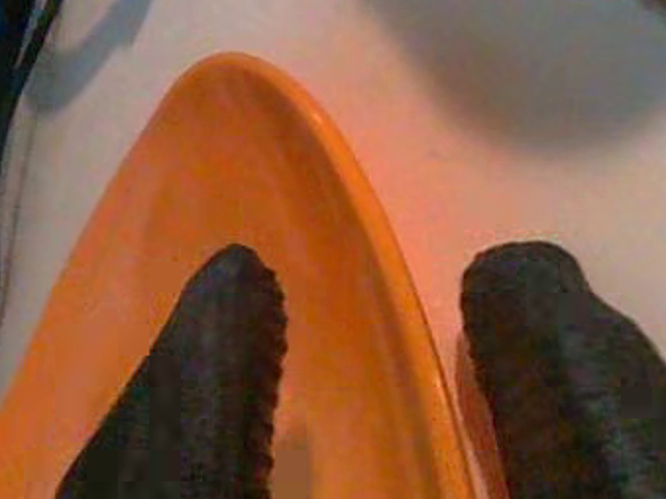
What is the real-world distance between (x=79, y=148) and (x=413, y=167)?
19.7 centimetres

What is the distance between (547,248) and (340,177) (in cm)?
4.3

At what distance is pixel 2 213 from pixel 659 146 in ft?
1.132

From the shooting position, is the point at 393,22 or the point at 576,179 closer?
the point at 576,179

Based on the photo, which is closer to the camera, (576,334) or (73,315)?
(576,334)

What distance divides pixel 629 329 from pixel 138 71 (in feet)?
0.685

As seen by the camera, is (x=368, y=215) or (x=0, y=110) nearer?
(x=368, y=215)

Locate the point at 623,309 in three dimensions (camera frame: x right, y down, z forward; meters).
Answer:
(0.036, 0.008, 0.099)

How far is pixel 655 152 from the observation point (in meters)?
0.098

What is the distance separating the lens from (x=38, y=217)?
1.083ft

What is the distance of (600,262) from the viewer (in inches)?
4.06

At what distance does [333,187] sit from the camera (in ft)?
0.437

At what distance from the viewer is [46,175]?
329mm

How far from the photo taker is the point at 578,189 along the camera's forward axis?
107 mm

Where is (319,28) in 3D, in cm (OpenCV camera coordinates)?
(-0.3, -4.6, 16.7)

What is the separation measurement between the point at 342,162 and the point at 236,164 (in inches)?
1.61

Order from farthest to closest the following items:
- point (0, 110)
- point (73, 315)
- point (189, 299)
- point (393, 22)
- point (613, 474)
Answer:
point (0, 110) > point (73, 315) > point (393, 22) > point (189, 299) > point (613, 474)

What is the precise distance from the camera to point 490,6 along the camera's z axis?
125 mm

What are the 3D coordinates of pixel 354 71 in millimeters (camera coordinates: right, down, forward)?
(4, -34, 153)

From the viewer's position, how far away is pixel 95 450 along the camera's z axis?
0.227ft

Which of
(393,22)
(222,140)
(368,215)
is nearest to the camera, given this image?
(368,215)

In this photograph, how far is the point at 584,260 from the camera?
10.5cm

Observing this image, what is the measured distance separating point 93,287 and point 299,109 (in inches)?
4.38
